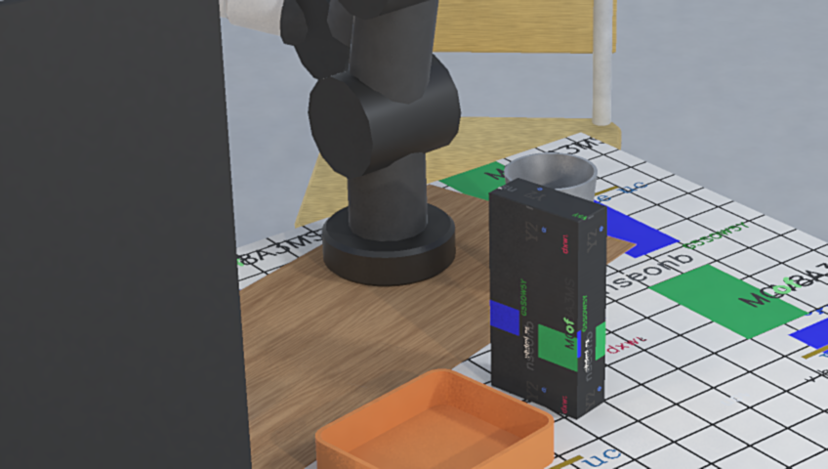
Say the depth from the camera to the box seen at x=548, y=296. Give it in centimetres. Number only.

166

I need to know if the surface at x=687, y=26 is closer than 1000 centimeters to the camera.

Yep

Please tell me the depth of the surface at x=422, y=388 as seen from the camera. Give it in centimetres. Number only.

169

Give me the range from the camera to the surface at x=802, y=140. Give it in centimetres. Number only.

424

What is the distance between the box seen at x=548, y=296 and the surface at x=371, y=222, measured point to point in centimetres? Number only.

29

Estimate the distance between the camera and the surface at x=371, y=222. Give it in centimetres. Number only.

190

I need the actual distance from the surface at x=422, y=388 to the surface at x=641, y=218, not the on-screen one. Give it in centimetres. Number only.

42

